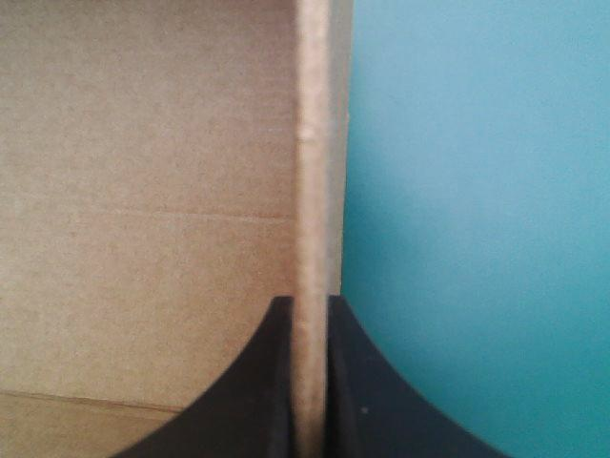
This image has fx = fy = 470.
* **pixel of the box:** (143, 190)
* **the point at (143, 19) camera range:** 16 centimeters.
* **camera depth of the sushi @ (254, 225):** Not in frame.
